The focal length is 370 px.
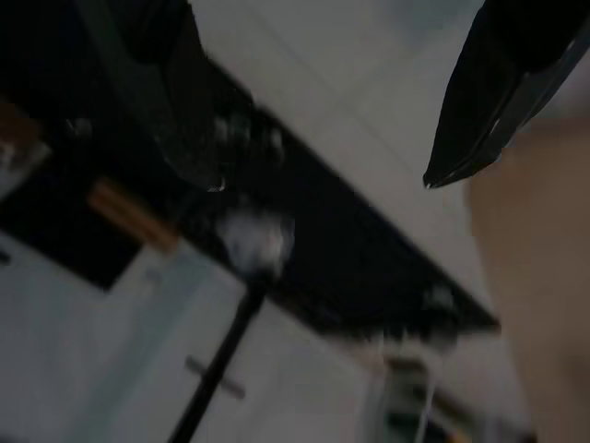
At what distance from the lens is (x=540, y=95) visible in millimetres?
69

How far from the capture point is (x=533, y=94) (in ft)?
0.226

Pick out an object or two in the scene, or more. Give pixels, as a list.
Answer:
- white wall (111,368)
- dark stand (217,368)
- black floor mat (305,258)

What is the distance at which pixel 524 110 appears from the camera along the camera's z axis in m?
0.071

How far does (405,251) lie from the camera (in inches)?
45.35
